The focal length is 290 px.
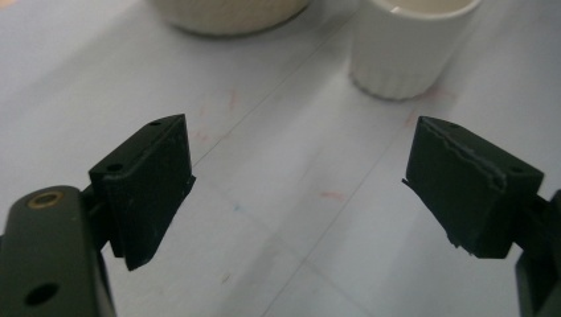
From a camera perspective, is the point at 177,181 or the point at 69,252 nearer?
the point at 69,252

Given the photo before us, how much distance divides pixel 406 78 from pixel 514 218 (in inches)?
5.14

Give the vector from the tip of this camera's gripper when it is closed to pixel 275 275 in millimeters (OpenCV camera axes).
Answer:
(-7, 67, 46)

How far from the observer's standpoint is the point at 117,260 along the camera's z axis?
162mm

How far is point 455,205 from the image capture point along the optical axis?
0.267 ft

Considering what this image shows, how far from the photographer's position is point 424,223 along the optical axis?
161 mm

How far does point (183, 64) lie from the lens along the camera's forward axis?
240mm

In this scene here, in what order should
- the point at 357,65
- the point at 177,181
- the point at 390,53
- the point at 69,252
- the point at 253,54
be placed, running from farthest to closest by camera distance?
1. the point at 253,54
2. the point at 357,65
3. the point at 390,53
4. the point at 177,181
5. the point at 69,252

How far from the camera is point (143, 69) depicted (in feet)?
0.787

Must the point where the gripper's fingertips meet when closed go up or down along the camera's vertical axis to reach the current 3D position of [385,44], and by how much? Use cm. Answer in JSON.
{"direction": "up", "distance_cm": 6.2}

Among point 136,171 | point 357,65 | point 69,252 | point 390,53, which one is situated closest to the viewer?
point 69,252

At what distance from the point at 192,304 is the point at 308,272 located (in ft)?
0.207

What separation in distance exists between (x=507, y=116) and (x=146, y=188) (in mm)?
224

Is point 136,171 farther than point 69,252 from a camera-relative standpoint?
Yes

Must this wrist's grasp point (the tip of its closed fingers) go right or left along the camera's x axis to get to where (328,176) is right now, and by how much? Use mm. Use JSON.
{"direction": "right", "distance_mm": 25}

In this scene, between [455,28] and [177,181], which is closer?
[177,181]

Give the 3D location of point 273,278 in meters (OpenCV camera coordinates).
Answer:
(-0.004, 0.064, 0.153)

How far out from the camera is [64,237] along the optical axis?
0.183 feet

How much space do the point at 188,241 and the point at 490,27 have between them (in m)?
0.283

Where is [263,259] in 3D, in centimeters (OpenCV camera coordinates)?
(-0.9, 5.6, 15.8)

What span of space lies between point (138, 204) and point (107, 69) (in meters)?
0.221

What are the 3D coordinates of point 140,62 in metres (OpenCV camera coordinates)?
(-0.119, -0.082, 0.244)

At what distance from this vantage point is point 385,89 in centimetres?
19.4

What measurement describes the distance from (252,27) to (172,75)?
0.076m

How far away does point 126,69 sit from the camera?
24.1cm

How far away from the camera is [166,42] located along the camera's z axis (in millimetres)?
254

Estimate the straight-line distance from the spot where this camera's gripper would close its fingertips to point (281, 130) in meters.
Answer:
0.094
